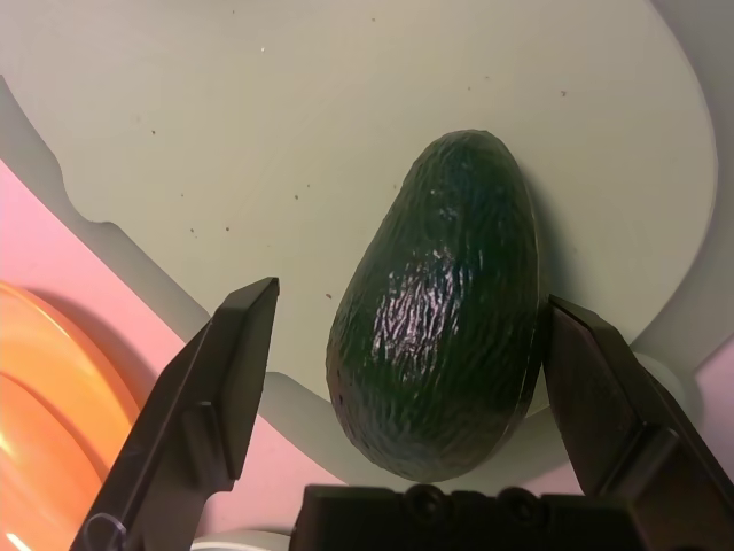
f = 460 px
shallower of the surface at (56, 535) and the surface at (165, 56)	surface at (165, 56)
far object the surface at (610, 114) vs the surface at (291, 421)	surface at (291, 421)
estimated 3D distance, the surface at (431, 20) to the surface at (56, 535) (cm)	33.4
